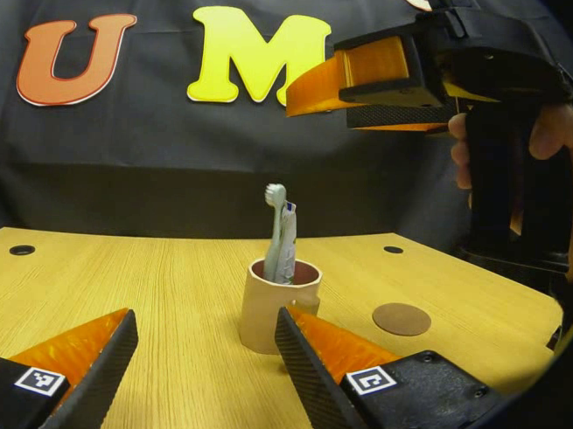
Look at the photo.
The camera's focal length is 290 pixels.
does point (98, 62) exceed 0.2 m in distance from the camera
(Y/N) Y
Of the two, point (399, 368) and point (178, 116), which one is farther back? My answer is point (178, 116).
Find which of point (80, 124) and point (310, 231) lies farther from the camera. Point (310, 231).
Estimate the depth separation of point (308, 390) relative to point (103, 384). My estimate is 0.022 m.
How far is point (178, 116) away from point (103, 384)? I get 0.550 m.
